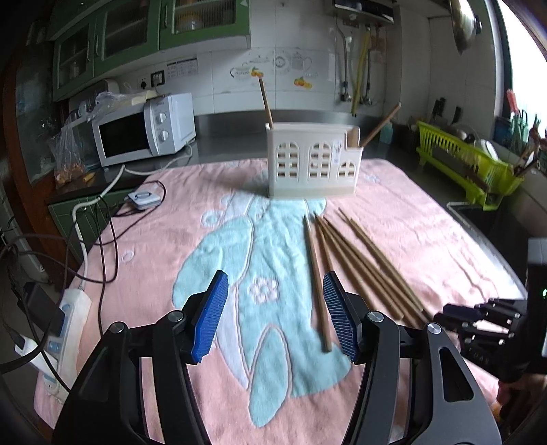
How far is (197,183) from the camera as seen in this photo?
49.3cm

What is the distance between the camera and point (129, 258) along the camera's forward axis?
0.280 metres

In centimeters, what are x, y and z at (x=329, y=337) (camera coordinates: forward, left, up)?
(19.7, -5.8, -12.5)

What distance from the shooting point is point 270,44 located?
2.647 ft

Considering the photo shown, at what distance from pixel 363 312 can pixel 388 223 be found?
33.0 centimetres

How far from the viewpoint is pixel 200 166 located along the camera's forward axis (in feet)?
1.968

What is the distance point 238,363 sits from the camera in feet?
0.570

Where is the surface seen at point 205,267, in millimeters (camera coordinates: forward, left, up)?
(278, 97, -64)

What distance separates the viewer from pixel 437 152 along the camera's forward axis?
598mm

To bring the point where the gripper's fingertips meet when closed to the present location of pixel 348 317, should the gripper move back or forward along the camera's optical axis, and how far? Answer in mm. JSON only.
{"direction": "back", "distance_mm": 55}

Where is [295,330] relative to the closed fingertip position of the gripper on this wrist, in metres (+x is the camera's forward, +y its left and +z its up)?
(0.076, -0.022, -0.083)

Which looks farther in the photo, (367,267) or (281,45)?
(281,45)

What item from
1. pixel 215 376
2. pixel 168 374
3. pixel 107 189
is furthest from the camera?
pixel 107 189

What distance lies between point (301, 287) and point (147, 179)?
549mm

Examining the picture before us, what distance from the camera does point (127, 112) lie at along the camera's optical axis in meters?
0.617

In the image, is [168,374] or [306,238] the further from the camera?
[306,238]

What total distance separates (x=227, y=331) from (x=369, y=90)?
1302 mm

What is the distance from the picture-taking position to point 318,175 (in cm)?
40.2

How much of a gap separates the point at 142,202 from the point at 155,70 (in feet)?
3.134

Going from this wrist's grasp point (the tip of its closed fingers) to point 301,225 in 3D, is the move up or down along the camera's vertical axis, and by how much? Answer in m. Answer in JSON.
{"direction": "up", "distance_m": 0.028}

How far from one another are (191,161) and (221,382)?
683 millimetres

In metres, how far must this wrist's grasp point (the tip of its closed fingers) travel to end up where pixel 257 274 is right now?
0.149

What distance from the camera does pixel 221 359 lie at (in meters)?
0.176

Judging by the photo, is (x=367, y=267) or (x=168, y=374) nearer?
(x=168, y=374)

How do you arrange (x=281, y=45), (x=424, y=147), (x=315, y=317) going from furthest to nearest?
1. (x=281, y=45)
2. (x=424, y=147)
3. (x=315, y=317)

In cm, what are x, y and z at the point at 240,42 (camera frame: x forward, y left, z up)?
(66.2, 15.5, 77.8)

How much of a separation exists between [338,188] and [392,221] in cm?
13.2
